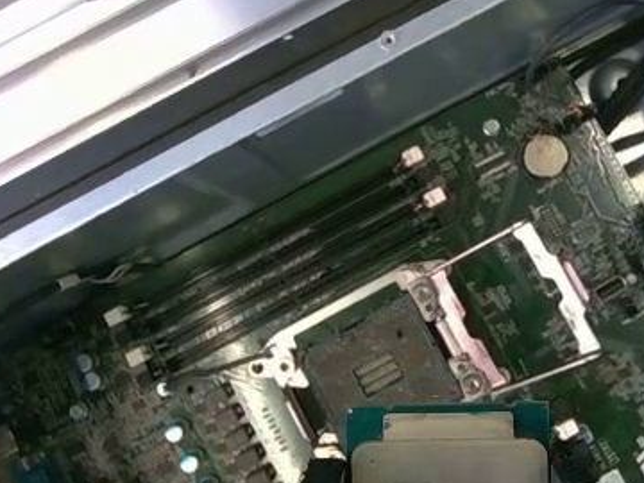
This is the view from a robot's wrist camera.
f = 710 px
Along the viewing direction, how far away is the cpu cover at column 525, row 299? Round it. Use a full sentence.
The cpu cover at column 525, row 299 is at a depth of 0.32m.

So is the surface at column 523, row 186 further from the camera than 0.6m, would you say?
No

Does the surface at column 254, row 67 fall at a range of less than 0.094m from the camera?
No

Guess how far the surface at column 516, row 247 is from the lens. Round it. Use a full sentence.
Relative to the camera, the surface at column 516, row 247 sits at a depth of 0.32m.

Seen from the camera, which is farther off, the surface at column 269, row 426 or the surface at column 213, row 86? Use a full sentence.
For the surface at column 269, row 426 versus the surface at column 213, row 86, the deeper object is the surface at column 269, row 426.

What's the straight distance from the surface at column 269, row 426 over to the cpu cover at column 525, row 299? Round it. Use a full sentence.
The direct distance between the surface at column 269, row 426 and the cpu cover at column 525, row 299 works out to 0.13m.

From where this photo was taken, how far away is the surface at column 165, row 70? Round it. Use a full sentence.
The distance from the camera to the surface at column 165, row 70 is 0.36m.

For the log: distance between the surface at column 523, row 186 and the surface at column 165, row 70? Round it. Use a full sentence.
The distance of the surface at column 523, row 186 from the surface at column 165, row 70 is about 0.19m.

